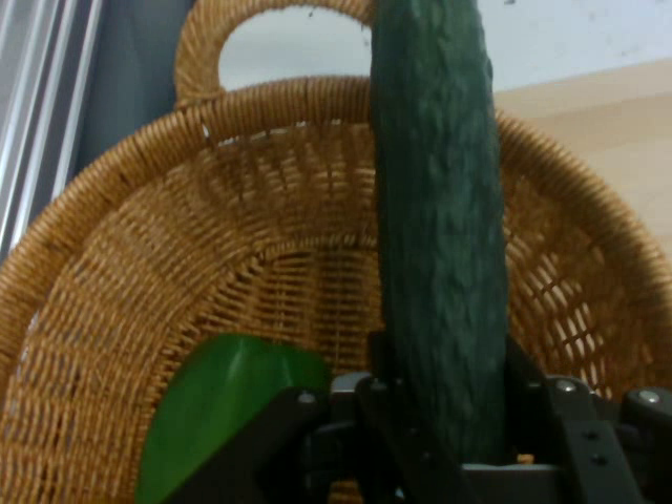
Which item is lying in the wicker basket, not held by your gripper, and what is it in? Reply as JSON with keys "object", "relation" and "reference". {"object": "green pepper", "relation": "in", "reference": "wicker basket"}
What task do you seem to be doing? Moving a cucumber into or out of a basket
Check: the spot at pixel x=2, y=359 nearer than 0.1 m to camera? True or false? False.
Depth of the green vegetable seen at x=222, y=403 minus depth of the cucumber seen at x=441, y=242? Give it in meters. 0.081 m.
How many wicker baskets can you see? Just one
